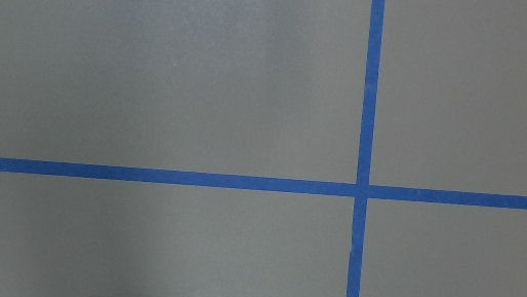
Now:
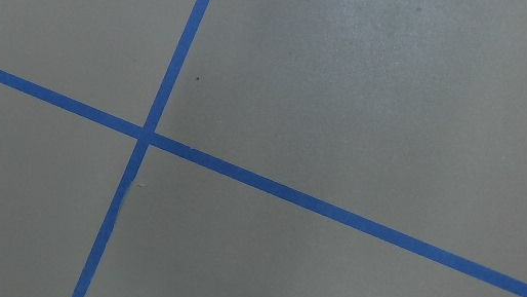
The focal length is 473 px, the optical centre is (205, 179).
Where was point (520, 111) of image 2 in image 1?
[183, 19]
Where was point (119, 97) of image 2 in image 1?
out of view
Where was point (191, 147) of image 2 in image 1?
out of view
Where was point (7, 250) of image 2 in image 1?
out of view
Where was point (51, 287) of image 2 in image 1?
out of view
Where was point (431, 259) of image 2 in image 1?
[146, 182]
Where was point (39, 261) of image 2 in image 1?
out of view
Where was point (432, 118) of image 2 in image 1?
[106, 49]
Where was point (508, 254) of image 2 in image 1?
[212, 155]
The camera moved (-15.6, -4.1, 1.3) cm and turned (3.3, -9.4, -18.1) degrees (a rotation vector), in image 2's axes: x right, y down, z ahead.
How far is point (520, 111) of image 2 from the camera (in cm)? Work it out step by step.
Same point in image 1: (183, 19)
Lens distortion: small
Corrected for the turn = (183, 19) rotated by (-3.3, 9.4, 18.1) degrees = (306, 60)
Disparity in x = 306 - 520 = -214 px
Pixels from centre = 306 - 205 = 101 px
Depth = (focal length × move right - pixels from centre × move ahead) / disparity = (473 × (-15.6) - 101 × 1.3) / (-214) = (-7378.8 - 131.3) / (-214) = -7510.1 / (-214) = 35.1 cm
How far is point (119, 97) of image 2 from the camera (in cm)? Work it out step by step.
Same point in image 1: out of view, so can't triangulate
Depth by eye ≈ 38.3 cm
